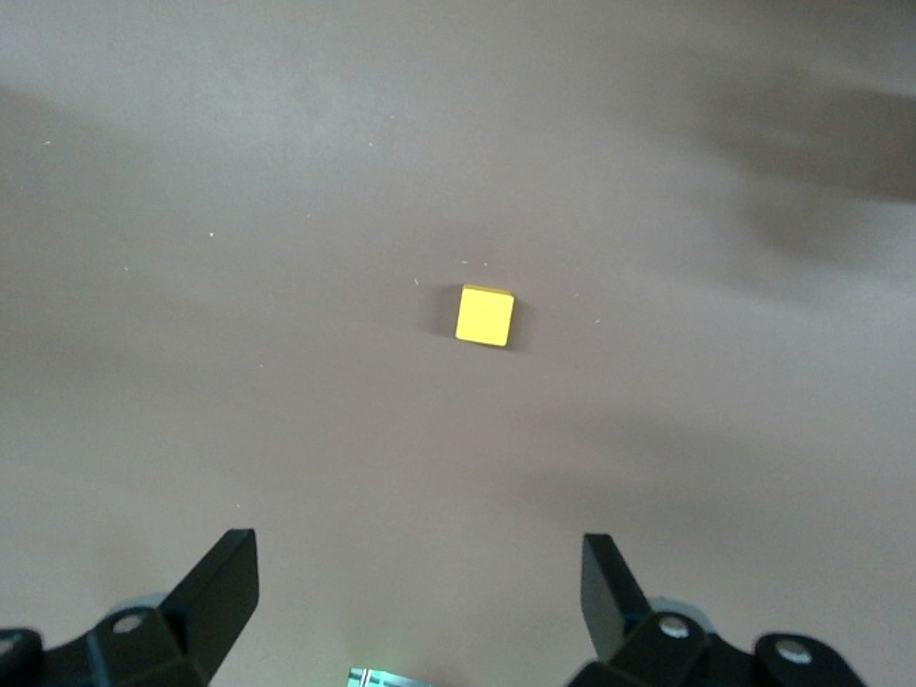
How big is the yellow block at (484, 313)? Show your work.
Actual size ~ 5.4 cm
Endpoints: (480, 343), (489, 288)
Size in pixels = sqrt((489 - 480)**2 + (343 - 288)**2) = 56 px
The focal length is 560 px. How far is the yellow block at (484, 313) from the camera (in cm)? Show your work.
Distance = focal length * actual size / size in pixels = 560 * 5.4 / 56 = 54.0 cm
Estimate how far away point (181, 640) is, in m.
0.113
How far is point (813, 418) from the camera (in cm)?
59.0
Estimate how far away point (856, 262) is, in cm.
55.7
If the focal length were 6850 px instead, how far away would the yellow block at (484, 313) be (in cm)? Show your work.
Distance = focal length * actual size / size in pixels = 6850 * 5.4 / 56 = 660.5 cm
